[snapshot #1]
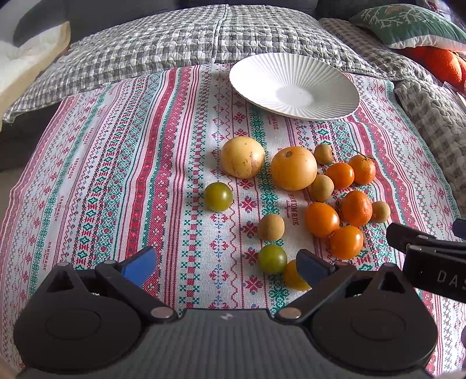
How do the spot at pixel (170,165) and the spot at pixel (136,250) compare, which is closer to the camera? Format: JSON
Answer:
{"estimate": "spot at pixel (136,250)"}
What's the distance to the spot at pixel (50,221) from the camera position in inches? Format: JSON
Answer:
{"estimate_in": 9.1}
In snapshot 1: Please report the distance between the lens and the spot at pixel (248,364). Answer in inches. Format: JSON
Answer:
{"estimate_in": 1.6}
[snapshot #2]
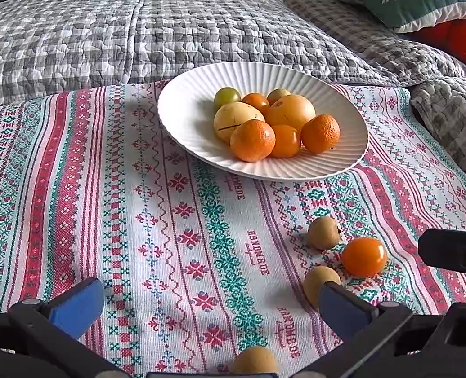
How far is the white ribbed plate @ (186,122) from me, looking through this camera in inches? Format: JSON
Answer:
{"estimate_in": 12.4}
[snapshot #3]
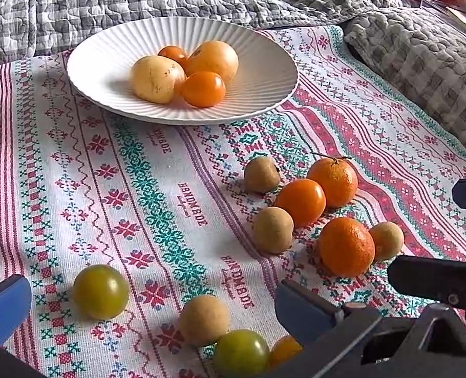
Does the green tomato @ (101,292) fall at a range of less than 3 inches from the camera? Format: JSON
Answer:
{"estimate": false}
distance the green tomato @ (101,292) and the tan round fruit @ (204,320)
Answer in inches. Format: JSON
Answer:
{"estimate_in": 2.1}
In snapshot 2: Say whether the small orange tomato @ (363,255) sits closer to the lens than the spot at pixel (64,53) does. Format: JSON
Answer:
{"estimate": true}
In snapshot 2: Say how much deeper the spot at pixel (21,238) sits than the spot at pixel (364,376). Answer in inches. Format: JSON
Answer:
{"estimate_in": 6.7}
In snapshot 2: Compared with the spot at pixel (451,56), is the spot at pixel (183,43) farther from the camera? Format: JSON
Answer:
{"estimate": false}
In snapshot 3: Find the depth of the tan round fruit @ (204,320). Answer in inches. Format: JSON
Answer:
{"estimate_in": 7.1}
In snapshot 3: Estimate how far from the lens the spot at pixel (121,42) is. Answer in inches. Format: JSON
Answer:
{"estimate_in": 14.4}
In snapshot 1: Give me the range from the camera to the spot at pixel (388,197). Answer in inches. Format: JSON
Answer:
{"estimate_in": 8.6}
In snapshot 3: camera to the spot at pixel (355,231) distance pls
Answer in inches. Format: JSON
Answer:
{"estimate_in": 8.7}
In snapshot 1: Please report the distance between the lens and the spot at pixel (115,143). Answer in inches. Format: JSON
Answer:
{"estimate_in": 11.4}
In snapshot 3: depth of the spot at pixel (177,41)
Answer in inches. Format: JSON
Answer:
{"estimate_in": 15.4}
